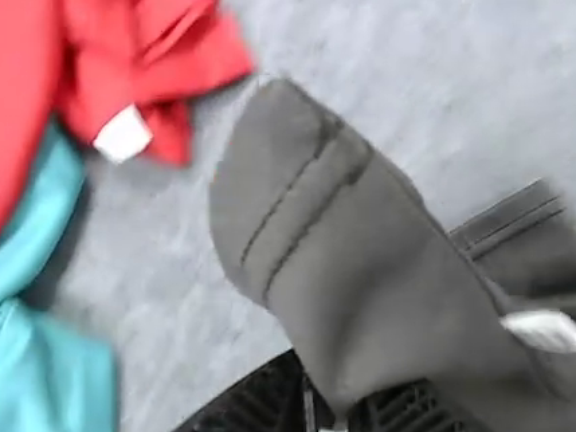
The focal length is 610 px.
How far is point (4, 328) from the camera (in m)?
0.237
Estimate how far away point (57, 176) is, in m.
0.259
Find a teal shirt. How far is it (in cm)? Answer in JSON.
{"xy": [32, 391], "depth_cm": 23.6}
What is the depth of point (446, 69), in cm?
30.7
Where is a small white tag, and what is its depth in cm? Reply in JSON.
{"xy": [125, 136], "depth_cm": 25.4}
